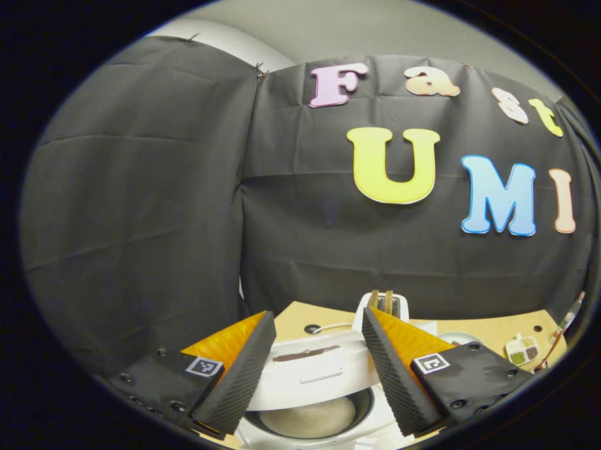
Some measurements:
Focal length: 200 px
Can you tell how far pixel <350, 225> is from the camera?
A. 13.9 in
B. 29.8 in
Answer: B. 29.8 in
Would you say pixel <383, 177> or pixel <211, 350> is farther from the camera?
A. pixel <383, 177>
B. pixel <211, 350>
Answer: A. pixel <383, 177>
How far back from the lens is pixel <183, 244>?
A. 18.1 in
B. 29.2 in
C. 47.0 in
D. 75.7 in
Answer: B. 29.2 in
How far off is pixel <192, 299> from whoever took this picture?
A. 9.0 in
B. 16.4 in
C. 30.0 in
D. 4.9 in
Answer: C. 30.0 in
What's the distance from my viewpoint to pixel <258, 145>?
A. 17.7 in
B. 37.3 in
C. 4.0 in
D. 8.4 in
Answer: B. 37.3 in
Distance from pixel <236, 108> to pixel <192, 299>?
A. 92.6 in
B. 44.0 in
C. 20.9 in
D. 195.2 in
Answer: B. 44.0 in
